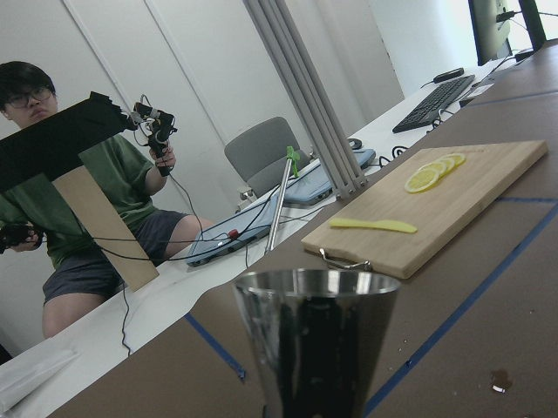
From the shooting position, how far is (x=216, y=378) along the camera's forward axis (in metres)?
0.490

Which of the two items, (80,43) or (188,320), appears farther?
(80,43)

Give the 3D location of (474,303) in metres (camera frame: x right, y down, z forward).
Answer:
(0.194, 0.092, 0.402)

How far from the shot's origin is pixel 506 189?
55.6 centimetres

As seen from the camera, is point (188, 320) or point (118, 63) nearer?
point (188, 320)

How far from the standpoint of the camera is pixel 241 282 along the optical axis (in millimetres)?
228

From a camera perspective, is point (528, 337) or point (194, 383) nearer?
point (528, 337)

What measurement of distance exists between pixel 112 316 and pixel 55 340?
0.503ft

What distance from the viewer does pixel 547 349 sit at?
32.2cm

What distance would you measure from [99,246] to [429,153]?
918 mm

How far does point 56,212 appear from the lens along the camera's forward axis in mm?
1423

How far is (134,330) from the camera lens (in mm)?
981

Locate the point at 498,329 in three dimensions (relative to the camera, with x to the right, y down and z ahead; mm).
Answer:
(196, 106, 362)

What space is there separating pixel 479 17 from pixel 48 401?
139.3 centimetres

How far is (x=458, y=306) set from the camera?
409 millimetres

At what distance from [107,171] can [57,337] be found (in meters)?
0.632

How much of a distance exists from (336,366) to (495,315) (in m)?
0.257

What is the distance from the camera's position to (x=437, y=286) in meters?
0.451

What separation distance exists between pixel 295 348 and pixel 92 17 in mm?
2621

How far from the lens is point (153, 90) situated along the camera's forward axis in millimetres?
2475

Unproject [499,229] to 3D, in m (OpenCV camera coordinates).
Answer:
(0.264, 0.022, 0.487)

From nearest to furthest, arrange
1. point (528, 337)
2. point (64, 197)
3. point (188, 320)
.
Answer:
point (528, 337) < point (188, 320) < point (64, 197)

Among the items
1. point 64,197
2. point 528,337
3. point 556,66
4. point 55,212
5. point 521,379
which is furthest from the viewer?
point 55,212
